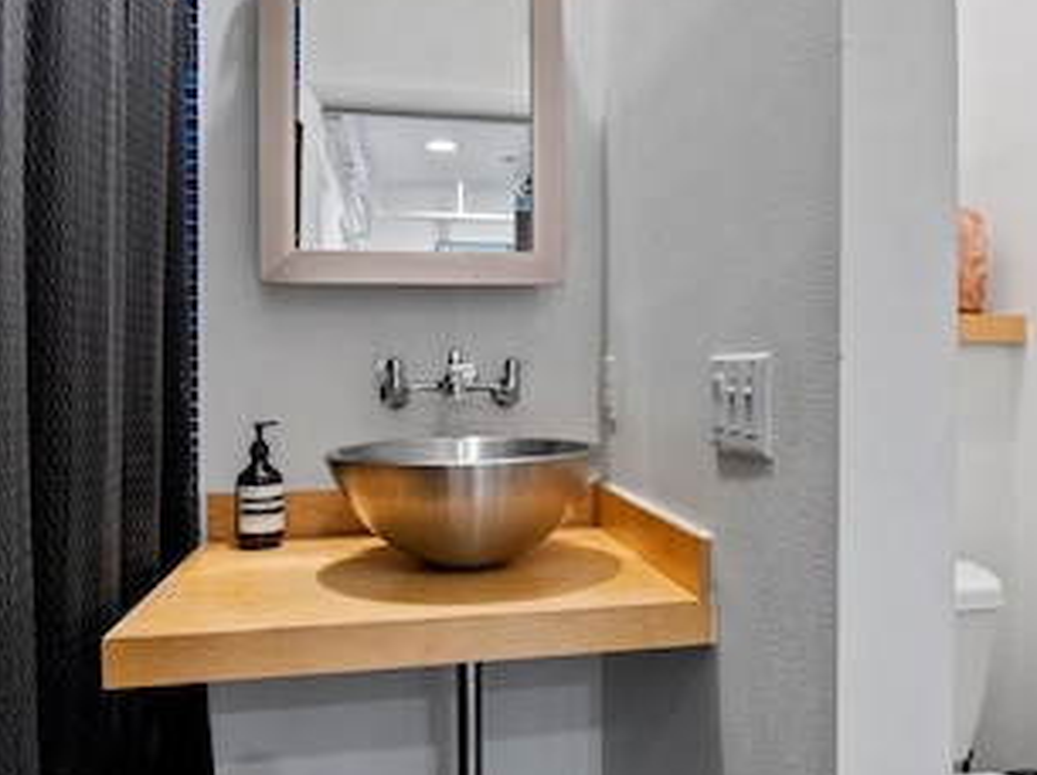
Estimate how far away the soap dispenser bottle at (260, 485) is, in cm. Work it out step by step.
Endpoints: (260, 421), (259, 549)
Actual span: about 22.1 cm
Span in pixels = sqrt((260 - 259)^2 + (549 - 421)^2) = 128 px
Focal length: about 890 px
Depth = focal length * actual span / span in pixels = 890 * 22.1 / 128 = 153.7 cm
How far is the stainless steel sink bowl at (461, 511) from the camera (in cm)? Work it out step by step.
Endpoints: (326, 462), (594, 462)
Actual span: about 36.8 cm
Span in pixels = 594 - 326 = 268 px
Depth = focal length * actual span / span in pixels = 890 * 36.8 / 268 = 122.2 cm
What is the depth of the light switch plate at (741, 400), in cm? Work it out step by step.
Endpoints: (740, 352), (741, 460)
Actual span: about 12.7 cm
Span in pixels = sqrt((741 - 740)^2 + (460 - 352)^2) = 108 px
Depth = focal length * actual span / span in pixels = 890 * 12.7 / 108 = 104.7 cm
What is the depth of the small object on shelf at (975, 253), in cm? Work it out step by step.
Endpoints: (972, 208), (972, 313)
Actual span: about 24.4 cm
Span in pixels = 313 - 208 = 105 px
Depth = focal length * actual span / span in pixels = 890 * 24.4 / 105 = 206.8 cm
